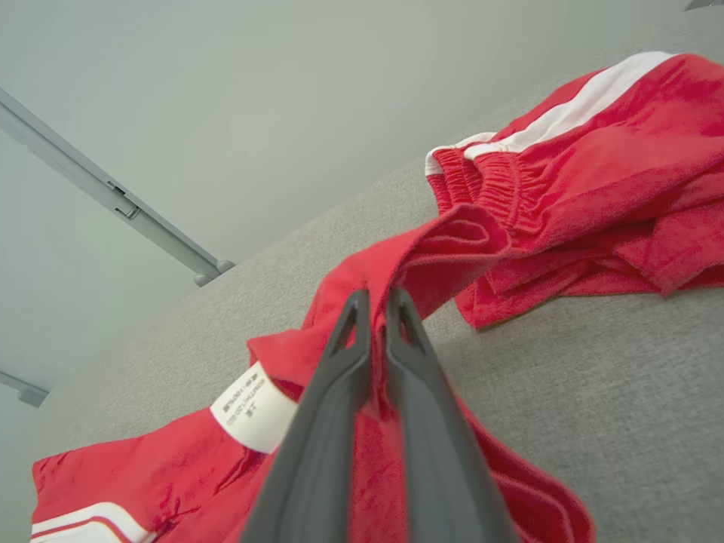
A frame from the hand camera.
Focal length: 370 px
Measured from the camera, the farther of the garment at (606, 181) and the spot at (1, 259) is the spot at (1, 259).
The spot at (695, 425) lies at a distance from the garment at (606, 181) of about 9.1 cm.
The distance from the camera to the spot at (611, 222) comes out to 14.4 cm.
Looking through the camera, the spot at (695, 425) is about 12.1 cm away.
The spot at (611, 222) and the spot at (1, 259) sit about 104.3 cm from each other.
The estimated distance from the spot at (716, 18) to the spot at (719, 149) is 21.5 cm.
